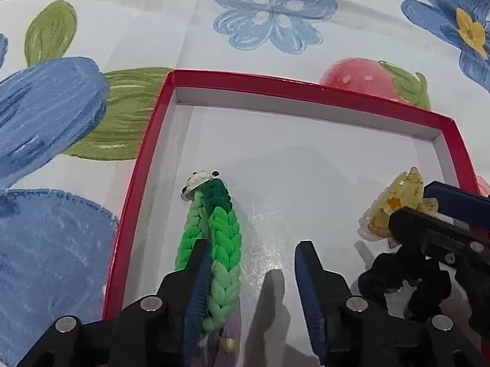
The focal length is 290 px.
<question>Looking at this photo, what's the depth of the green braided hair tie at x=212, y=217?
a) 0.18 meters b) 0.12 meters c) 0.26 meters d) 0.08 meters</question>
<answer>b</answer>
